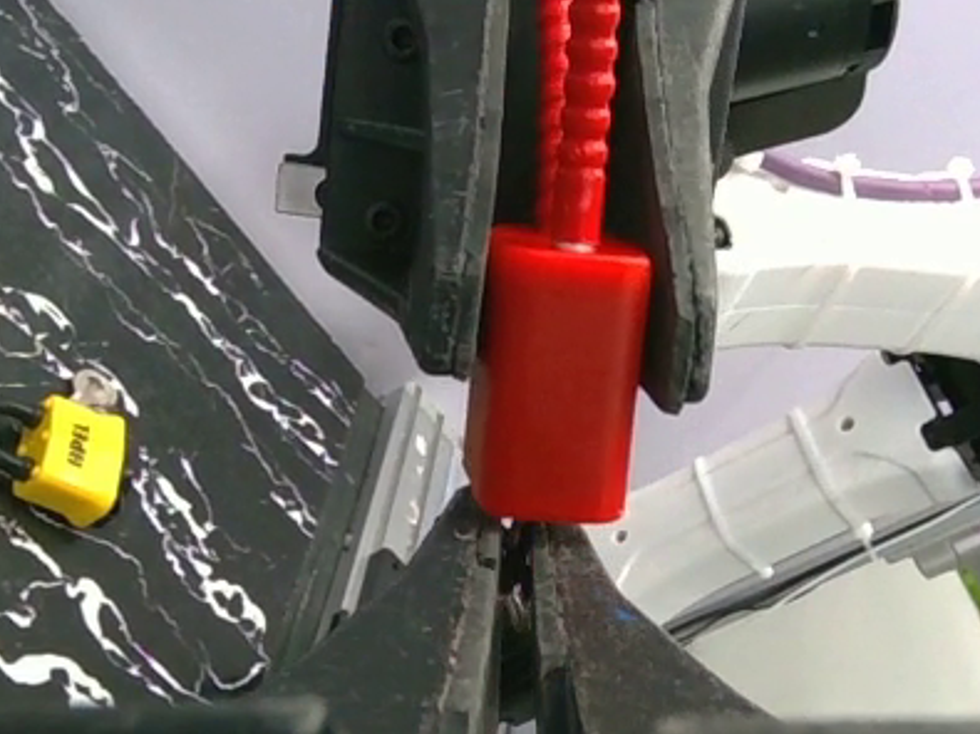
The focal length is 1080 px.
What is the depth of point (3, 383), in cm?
47.3
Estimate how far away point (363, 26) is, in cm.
17.1
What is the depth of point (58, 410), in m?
0.456
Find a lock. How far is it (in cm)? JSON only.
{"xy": [65, 467], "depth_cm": 44.4}
